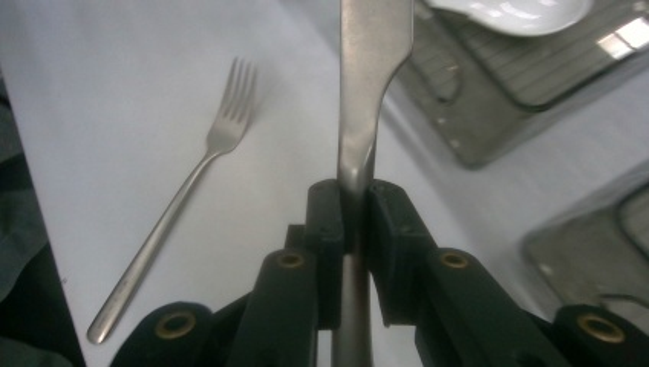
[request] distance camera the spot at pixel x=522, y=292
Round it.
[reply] 0.18 m.
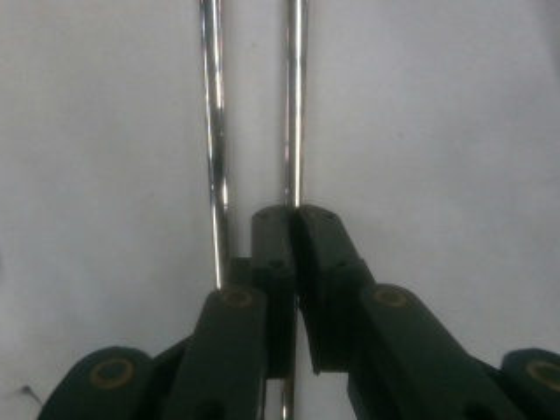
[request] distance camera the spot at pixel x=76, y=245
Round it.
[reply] 0.11 m.
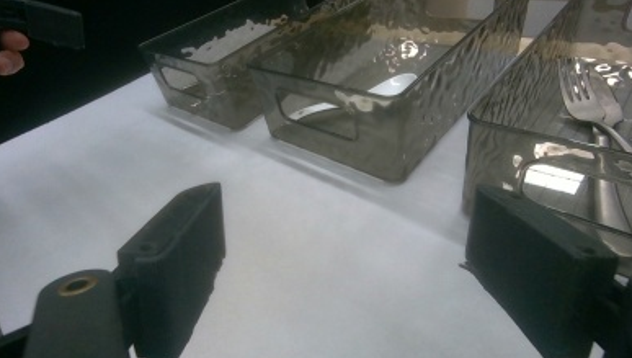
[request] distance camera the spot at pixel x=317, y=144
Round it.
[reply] 0.31 m.
